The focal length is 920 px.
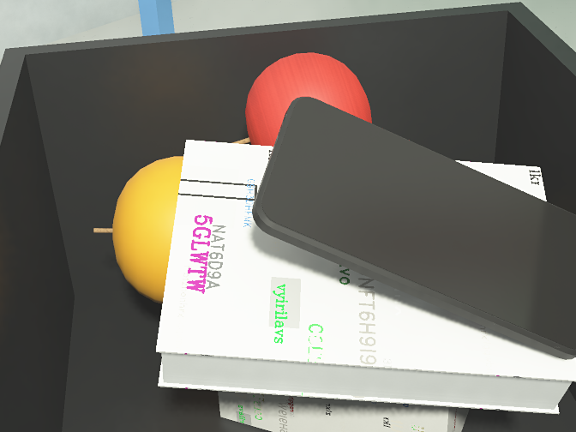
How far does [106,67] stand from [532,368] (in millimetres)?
286

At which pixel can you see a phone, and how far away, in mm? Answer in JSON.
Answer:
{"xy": [429, 227], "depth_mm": 379}

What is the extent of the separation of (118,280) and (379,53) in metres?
0.220

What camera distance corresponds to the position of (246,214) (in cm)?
41.4

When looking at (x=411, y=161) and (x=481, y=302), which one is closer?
(x=481, y=302)

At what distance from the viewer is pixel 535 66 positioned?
1.640 ft

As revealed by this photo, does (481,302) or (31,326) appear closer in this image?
(481,302)

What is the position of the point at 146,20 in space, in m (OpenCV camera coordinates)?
(-0.417, -0.575, 2.685)

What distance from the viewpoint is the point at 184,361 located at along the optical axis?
37.5 cm

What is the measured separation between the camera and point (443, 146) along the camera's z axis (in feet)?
1.881

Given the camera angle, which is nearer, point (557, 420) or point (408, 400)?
point (408, 400)

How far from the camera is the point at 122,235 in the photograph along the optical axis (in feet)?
1.529

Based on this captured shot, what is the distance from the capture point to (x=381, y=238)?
0.368m

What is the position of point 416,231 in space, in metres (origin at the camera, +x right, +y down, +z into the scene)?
(0.053, 0.006, 0.376)

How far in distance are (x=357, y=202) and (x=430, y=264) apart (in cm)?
3.9

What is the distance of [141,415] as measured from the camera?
0.499 metres

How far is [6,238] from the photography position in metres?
0.404

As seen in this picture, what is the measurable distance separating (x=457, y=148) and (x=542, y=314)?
0.216 meters
